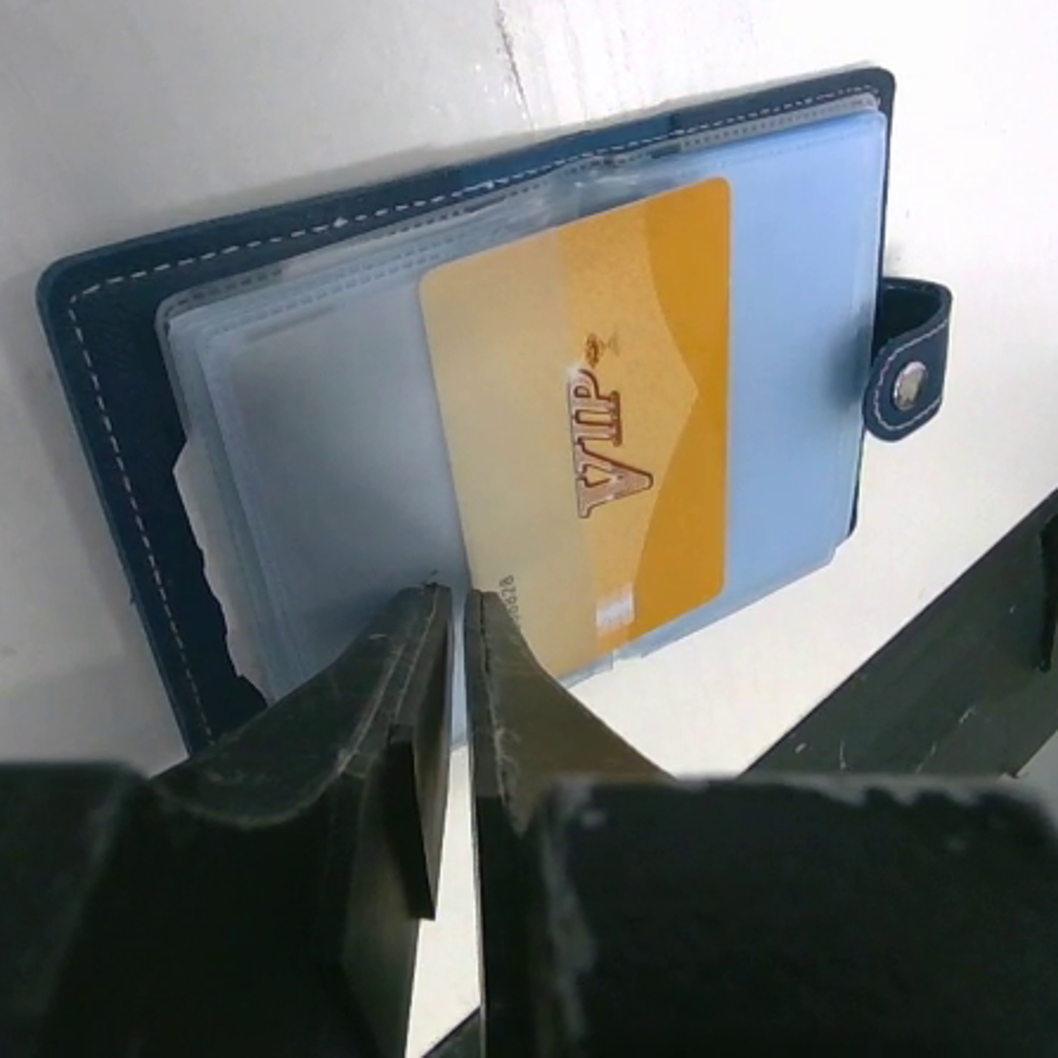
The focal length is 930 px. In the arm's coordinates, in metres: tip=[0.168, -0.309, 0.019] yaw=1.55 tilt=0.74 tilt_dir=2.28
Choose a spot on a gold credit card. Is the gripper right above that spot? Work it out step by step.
Gold credit card: pixel (578, 337)
Spot straight below the gripper: (416, 570)
Offset right in the picture ≈ 0.022 m
Offset up in the picture ≈ 0.040 m
Picture right, in the arm's axes = (cos(yaw), sin(yaw)) = (cos(1.55), sin(1.55)) = (0.021, 1.000)
Picture up, in the arm's axes = (-sin(yaw), cos(yaw)) = (-1.000, 0.021)
Move = offset right · picture right + offset up · picture up = 0.022 · (0.021, 1.000) + 0.040 · (-1.000, 0.021) = (-0.040, 0.023) m
Goal = tip + move = (0.168, -0.309) + (-0.040, 0.023) = (0.128, -0.286) m
Distance to move = √((-0.040)² + 0.023²) = 0.046 m
Lined up (within 0.02 m)? 0.046 ≥ 0.02, so no
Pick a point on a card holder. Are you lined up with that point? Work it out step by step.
Card holder: pixel (105, 294)
Spot straight below the gripper: (416, 570)
Offset right in the picture ≈ -0.044 m
Offset up in the picture ≈ 0.052 m
Picture right, in the arm's axes = (cos(yaw), sin(yaw)) = (cos(1.55), sin(1.55)) = (0.021, 1.000)
Picture up, in the arm's axes = (-sin(yaw), cos(yaw)) = (-1.000, 0.021)
Move = offset right · picture right + offset up · picture up = -0.044 · (0.021, 1.000) + 0.052 · (-1.000, 0.021) = (-0.053, -0.043) m
Goal = tip + move = (0.168, -0.309) + (-0.053, -0.043) = (0.115, -0.352) m
Distance to move = √((-0.053)² + (-0.043)²) = 0.068 m
Lined up (within 0.02 m)? 0.068 ≥ 0.02, so no
